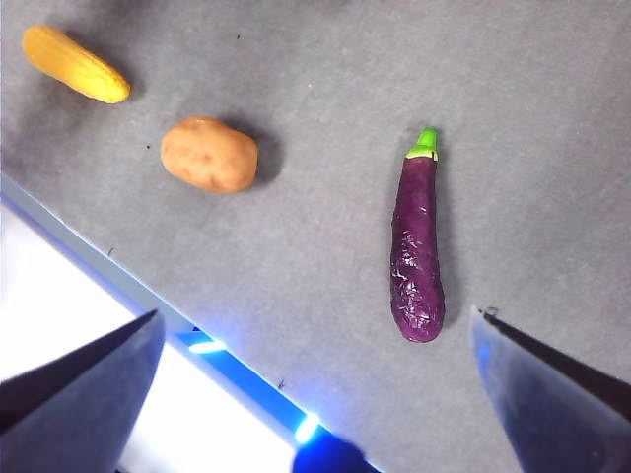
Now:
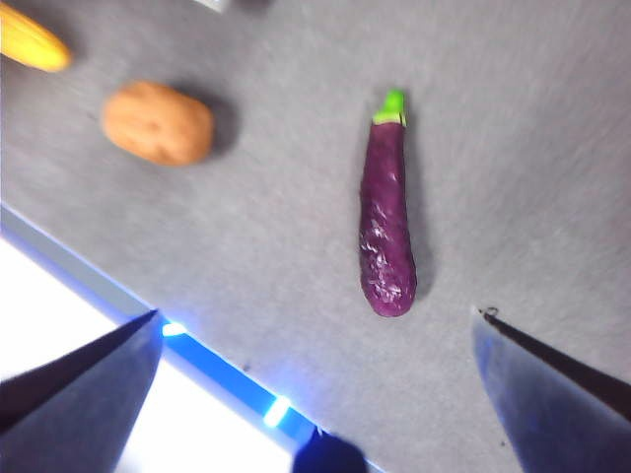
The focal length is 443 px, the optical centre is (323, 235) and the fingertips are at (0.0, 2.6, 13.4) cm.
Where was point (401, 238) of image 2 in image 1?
[430, 268]
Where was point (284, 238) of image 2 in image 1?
[320, 264]
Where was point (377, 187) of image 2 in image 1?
[408, 218]
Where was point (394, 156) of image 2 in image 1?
[426, 189]
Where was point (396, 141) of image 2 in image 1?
[428, 175]
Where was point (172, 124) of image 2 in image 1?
[222, 156]
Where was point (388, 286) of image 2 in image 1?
[416, 312]
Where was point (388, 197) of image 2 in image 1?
[419, 228]
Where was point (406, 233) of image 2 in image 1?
[436, 262]
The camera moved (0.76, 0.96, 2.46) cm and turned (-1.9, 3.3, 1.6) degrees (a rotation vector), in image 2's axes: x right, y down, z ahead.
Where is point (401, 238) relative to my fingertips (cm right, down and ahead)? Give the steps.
Match in image 1: (430, 268)
Lens distortion: small
Corrected for the turn = (430, 268) rotated by (1.9, -3.3, -1.6) degrees = (404, 250)
Shift in y = 250 − 238 = 12 px
Pixels from centre = 250 − 235 = 15 px
Depth = (focal length × move down − pixels from centre × move ahead) / shift = (443 × 0.96 − 15 × 2.46) / 12 = (425.28 − 36.9) / 12 = 388.38 / 12 = 32.4 cm
Right of the camera = (x − centre x) × depth / focal length = (401 − 323) × 32.4 / 443 = 5.7 cm
Down from the camera = (y − centre y) × depth / focal length = (238 − 235) × 32.4 / 443 = 0.2 cm
Offset = (right, down, depth) − fingertips = (5.7, 0.2, 32.4) − (0.0, 2.6, 13.4) = (5.7, -2.4, 19.0) cm
Is that point where the fingertips would close? no
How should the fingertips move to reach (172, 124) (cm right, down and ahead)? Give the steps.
Match in image 1: (222, 156)
Lens distortion: small
Corrected for the turn = (222, 156) rotated by (1.9, -3.3, -1.6) degrees = (192, 143)
Shift in x = 192 − 172 = 20 px
Pixels from centre = 192 − 323 = -131 px
Depth = (focal length × move right − pixels from centre × move ahead) / shift = (443 × 0.76 − (-131) × 2.46) / 20 = (336.68 − (-322.26)) / 20 = 658.94 / 20 = 32.9 cm
Right of the camera = (x − centre x) × depth / focal length = (172 − 323) × 32.9 / 443 = -11.2 cm
Down from the camera = (y − centre y) × depth / focal length = (124 − 235) × 32.9 / 443 = -8.2 cm
Offset = (right, down, depth) − fingertips = (-11.2, -8.2, 32.9) − (0.0, 2.6, 13.4) = (-11.2, -10.8, 19.5) cm
Is that point where the fingertips would close? no
